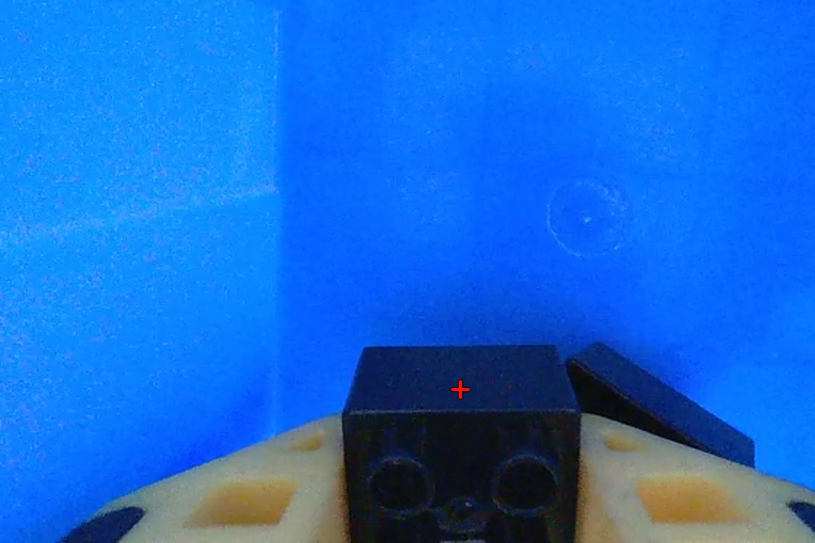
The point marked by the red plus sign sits 7.9 centimetres from the camera.
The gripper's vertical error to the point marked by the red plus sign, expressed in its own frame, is 1.8 centimetres up.
